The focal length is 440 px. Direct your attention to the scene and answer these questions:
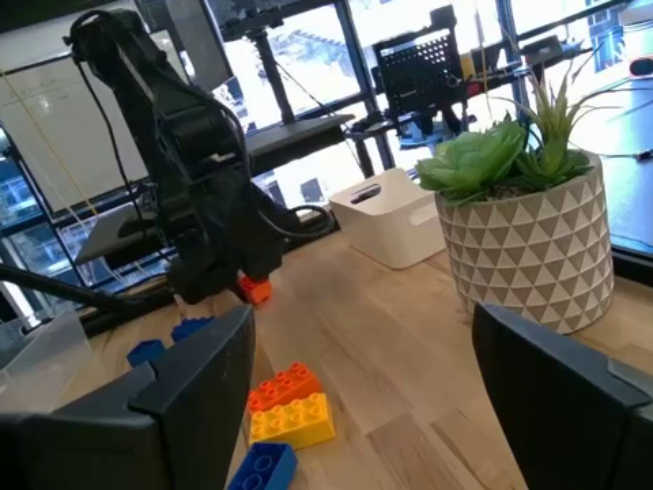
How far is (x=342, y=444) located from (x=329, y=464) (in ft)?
0.062

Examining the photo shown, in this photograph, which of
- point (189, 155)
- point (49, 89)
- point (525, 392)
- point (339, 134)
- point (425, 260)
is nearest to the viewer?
point (525, 392)

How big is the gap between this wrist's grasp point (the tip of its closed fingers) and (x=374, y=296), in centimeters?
42.3

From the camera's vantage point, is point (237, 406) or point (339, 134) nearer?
point (237, 406)

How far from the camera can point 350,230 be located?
0.668m

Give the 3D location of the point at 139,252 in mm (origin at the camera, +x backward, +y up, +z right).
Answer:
(-1033, -18, -439)

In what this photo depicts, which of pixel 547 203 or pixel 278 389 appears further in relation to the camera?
pixel 278 389

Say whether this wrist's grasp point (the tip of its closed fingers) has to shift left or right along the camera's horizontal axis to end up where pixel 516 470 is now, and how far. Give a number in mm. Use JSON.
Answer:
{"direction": "right", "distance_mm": 105}

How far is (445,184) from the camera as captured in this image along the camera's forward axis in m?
0.346

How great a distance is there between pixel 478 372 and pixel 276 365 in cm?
20.3

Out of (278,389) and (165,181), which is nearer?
(278,389)

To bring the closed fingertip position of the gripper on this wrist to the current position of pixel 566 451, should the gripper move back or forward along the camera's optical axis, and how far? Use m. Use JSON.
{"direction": "back", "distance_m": 0.037}

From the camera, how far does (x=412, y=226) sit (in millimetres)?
547

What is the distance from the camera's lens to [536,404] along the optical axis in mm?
79

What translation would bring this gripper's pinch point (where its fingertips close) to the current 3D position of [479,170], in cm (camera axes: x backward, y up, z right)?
(-22.7, 7.5, 10.6)

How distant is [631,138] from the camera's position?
125.08 inches

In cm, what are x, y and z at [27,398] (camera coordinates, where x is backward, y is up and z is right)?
(-50.7, -17.8, -34.7)

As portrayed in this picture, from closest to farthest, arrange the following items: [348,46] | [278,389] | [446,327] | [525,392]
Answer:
[525,392], [278,389], [446,327], [348,46]

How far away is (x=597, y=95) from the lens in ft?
12.174

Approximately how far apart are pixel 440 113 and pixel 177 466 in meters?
2.796

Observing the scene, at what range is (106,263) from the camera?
1.031 metres

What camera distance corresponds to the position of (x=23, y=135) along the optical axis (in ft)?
8.513

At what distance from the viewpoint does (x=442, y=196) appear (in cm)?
35.9

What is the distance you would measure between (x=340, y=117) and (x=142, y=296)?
27.55 inches

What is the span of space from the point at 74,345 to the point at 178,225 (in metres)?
0.220

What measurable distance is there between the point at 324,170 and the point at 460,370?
9.479ft

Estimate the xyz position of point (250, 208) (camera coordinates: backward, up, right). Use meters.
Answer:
(-0.493, 0.040, -0.084)
